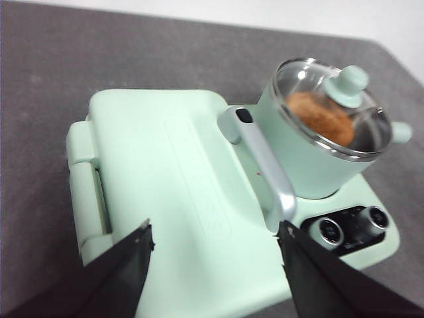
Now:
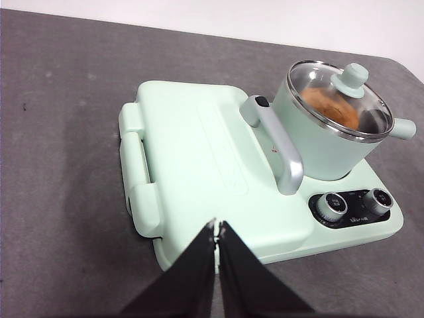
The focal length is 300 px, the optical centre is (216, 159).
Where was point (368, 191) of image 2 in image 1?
[362, 209]
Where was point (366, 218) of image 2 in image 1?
[361, 242]
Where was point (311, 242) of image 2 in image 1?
hidden
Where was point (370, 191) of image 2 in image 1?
[365, 210]
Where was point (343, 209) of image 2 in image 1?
[338, 239]
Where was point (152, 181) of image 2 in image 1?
[110, 229]
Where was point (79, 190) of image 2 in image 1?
[22, 234]
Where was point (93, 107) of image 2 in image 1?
[37, 120]
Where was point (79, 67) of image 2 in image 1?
[20, 67]
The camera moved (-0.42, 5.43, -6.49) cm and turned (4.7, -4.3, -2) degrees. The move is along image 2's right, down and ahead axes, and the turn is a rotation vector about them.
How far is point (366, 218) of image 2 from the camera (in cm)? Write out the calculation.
Match in image 1: (361, 242)
Lens distortion: small
Without the rotation = (361, 242) rotated by (-4.7, 4.3, 2) degrees = (391, 279)
Disparity in y = 279 - 218 = 61 px
Pixels from centre = 279 - 159 = 120 px
Depth = (focal length * move down - pixels from centre * move ahead) / disparity = (300 * 5.43 - 120 * (-6.49)) / 61 = (1629 - (-778.8)) / 61 = 2407.8 / 61 = 39.5 cm
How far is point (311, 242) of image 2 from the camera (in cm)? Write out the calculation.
Match in image 1: hidden, so can't triangulate
Estimated depth: about 34.8 cm
